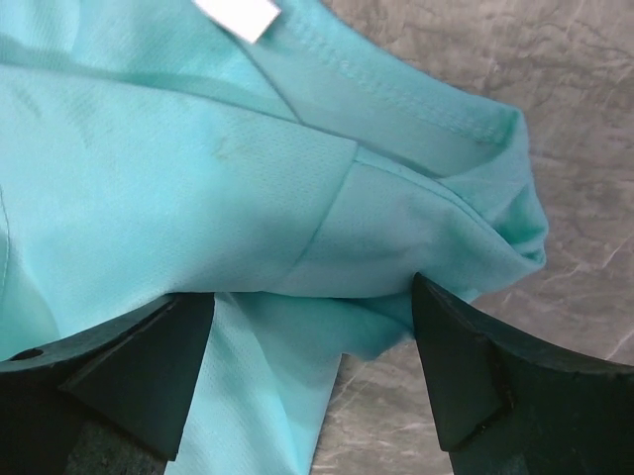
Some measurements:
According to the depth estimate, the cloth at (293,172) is one hundred twenty-five millimetres from the camera.
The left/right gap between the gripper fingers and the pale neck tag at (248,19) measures nineteen millimetres to the left.
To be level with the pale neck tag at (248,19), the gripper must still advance forty-seven millimetres.
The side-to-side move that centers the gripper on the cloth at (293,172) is five millimetres to the left.
